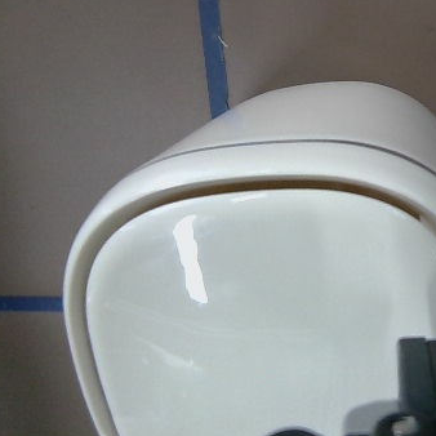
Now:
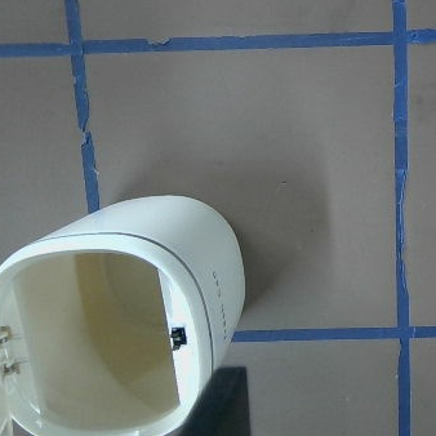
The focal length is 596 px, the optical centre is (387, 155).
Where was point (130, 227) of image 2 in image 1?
[350, 131]
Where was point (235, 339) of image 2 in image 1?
hidden
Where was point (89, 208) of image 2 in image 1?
[213, 104]
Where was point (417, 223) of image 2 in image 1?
out of view
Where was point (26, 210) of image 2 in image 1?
[113, 107]
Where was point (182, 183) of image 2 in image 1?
[364, 63]
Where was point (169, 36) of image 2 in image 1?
out of view
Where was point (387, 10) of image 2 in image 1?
out of view
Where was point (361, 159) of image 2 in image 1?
out of view
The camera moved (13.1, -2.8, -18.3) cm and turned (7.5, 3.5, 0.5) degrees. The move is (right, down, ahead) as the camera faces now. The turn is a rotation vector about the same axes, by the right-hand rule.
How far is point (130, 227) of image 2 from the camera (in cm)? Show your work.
Match in image 1: (350, 131)
Lens distortion: small
Without the rotation = (350, 131) rotated by (-7.5, -3.5, -0.5) degrees = (313, 210)
Parallax in x = 313 - 130 = 183 px
Pixels from centre = 313 - 387 = -74 px
Depth = (focal length * move right - pixels from centre * move ahead) / parallax = (596 * 13.1 - (-74) * (-18.3)) / 183 = (7807.6 - 1354.2) / 183 = 6453.4 / 183 = 35.3 cm
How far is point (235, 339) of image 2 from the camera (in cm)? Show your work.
Match in image 1: hidden, so can't triangulate
Depth by eye: about 49.0 cm
